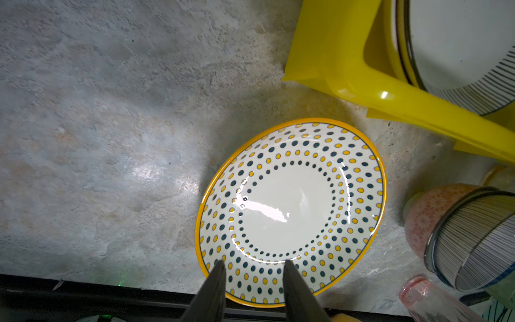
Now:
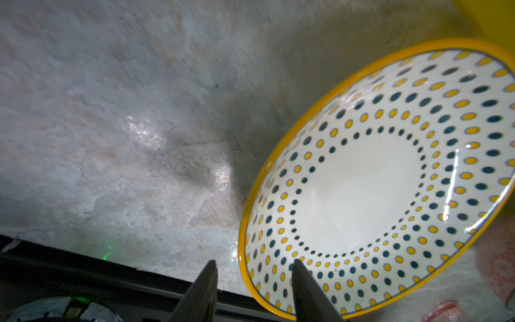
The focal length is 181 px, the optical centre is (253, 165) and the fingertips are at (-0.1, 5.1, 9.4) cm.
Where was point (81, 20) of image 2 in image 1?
[88, 150]
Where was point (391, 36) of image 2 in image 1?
[272, 110]
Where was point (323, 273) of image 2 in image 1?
[281, 269]
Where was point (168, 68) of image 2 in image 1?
[138, 161]
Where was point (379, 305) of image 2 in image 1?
[327, 286]
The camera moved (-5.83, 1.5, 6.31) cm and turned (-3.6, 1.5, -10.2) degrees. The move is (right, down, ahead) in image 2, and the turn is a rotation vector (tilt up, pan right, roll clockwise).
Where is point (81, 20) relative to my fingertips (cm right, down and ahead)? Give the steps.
Match in image 1: (88, 150)
Lens distortion: small
Corrected for the turn = (88, 150) rotated by (3.6, -1.5, 10.2) degrees = (84, 107)
Parallax in y = 107 - 20 = 87 px
Pixels from centre = 107 - 165 = -58 px
Depth = (focal length · move down - pixels from centre · move ahead) / parallax = (181 · 1.5 - (-58) · 6.31) / 87 = (271.5 - (-365.98)) / 87 = 637.48 / 87 = 7.3 cm
Right of the camera ≈ -7.0 cm
Down from the camera ≈ -5.5 cm
From the fingertips = (right, down, depth) - fingertips = (-7.0, -5.5, 7.3) - (-0.1, 5.1, 9.4) = (-6.9, -10.6, -2.1) cm
Is that point where the fingertips would close? no
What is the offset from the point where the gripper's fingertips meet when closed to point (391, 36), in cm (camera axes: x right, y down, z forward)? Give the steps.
Match in image 1: (272, 110)
Lens distortion: small
Corrected for the turn = (272, 110) rotated by (3.6, -1.5, 10.2) degrees = (278, 102)
Parallax in x = 278 - 391 = -113 px
Pixels from centre = 278 - 253 = 25 px
Depth = (focal length · move right - pixels from centre · move ahead) / parallax = (181 · (-5.83) - 25 · 6.31) / (-113) = (-1055.23 - 157.75) / (-113) = -1212.98 / (-113) = 10.7 cm
Right of the camera ≈ 8.1 cm
Down from the camera ≈ -7.1 cm
From the fingertips = (right, down, depth) - fingertips = (8.1, -7.1, 10.7) - (-0.1, 5.1, 9.4) = (8.2, -12.2, 1.3) cm
Is that point where the fingertips would close? no
